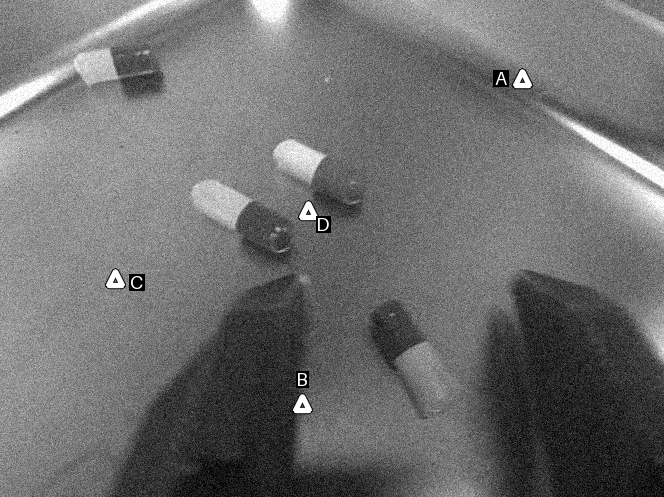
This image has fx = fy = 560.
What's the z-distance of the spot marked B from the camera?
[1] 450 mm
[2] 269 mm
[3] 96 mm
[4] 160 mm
[3]
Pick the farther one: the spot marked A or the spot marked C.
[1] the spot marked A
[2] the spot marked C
[1]
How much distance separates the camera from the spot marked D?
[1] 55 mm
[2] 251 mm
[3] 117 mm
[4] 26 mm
[3]
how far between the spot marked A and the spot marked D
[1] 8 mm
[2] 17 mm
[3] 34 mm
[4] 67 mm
[4]
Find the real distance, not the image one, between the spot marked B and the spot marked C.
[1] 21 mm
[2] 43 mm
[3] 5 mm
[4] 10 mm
[2]
